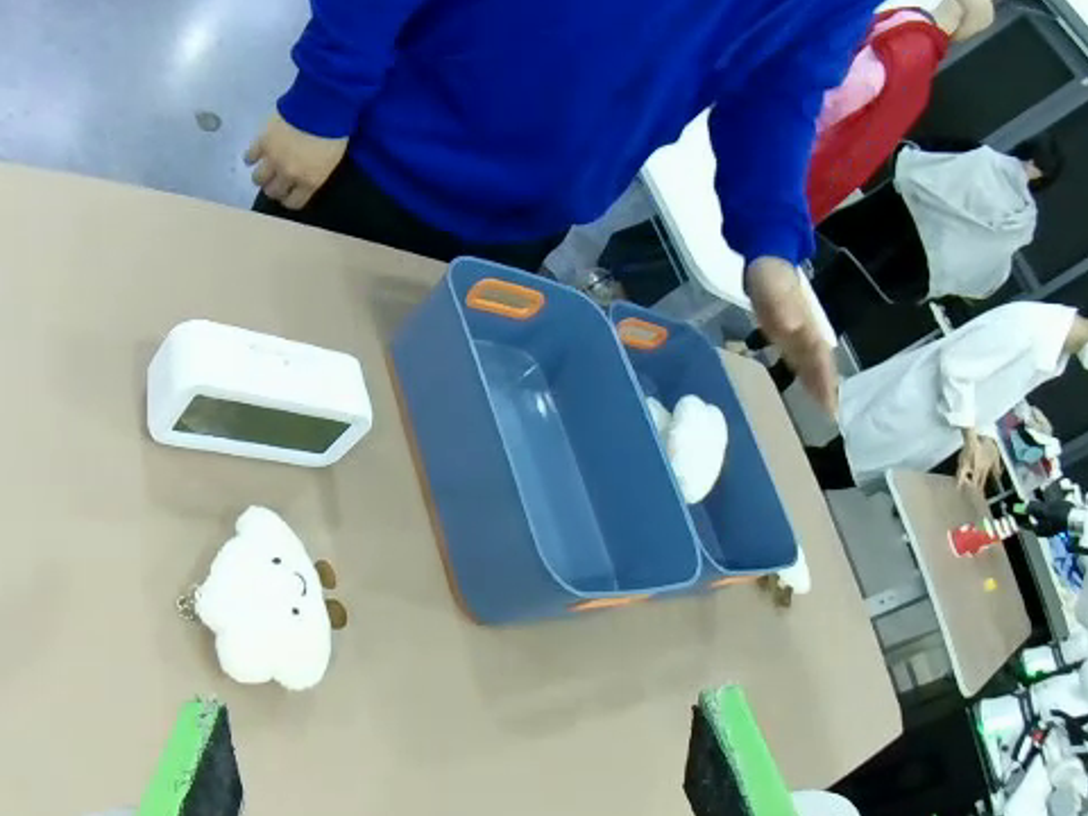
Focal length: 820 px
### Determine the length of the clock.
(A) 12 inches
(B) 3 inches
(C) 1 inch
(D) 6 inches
D

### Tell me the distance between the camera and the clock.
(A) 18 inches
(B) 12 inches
A

